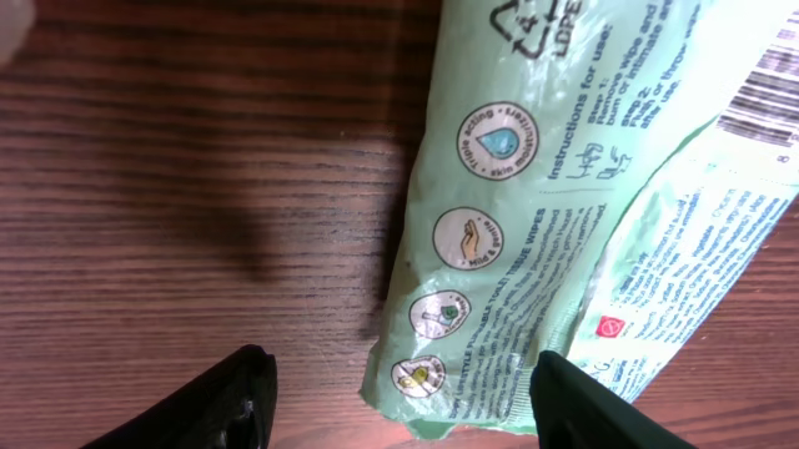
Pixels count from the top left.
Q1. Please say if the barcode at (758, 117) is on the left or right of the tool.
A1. right

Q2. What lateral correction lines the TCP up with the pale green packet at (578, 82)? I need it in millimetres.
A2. 27 right

